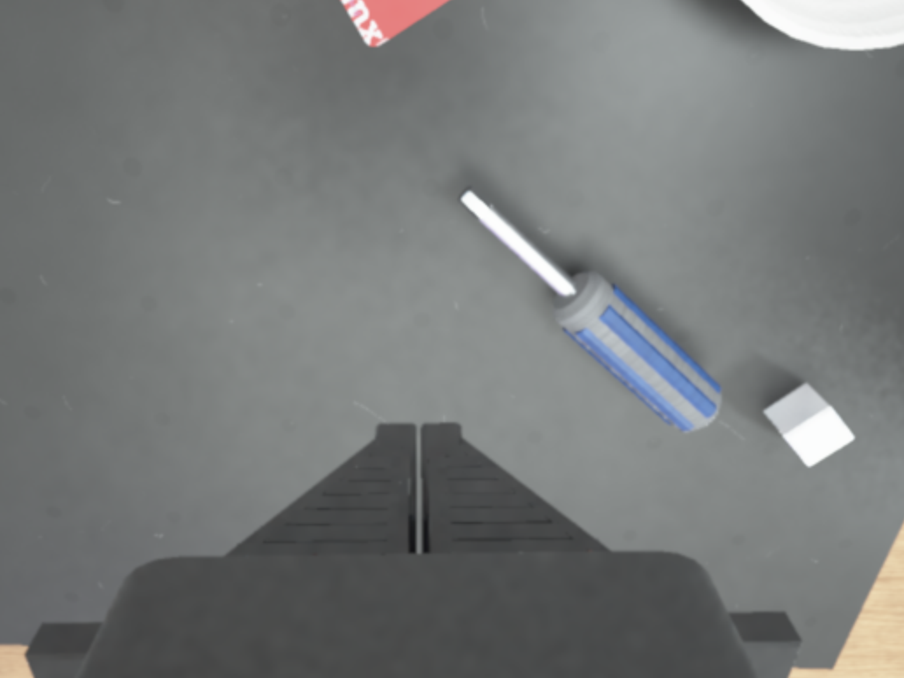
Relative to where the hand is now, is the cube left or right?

Right

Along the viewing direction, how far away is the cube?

27.3 cm

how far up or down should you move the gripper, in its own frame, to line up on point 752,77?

Up: 6.1 cm

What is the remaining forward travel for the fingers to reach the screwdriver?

10.3 cm

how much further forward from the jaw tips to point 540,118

12.9 cm

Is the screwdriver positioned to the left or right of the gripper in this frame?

Right

